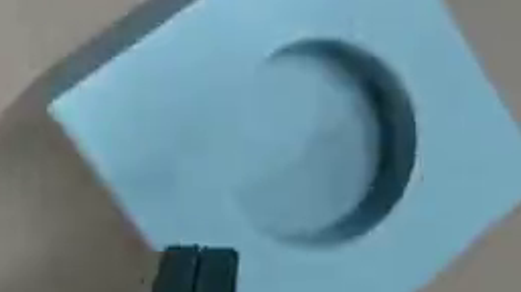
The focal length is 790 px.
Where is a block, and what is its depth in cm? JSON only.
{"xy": [292, 110], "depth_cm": 19.6}
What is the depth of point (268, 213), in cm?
19.4
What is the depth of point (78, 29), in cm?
24.8
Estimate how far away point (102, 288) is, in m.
0.254
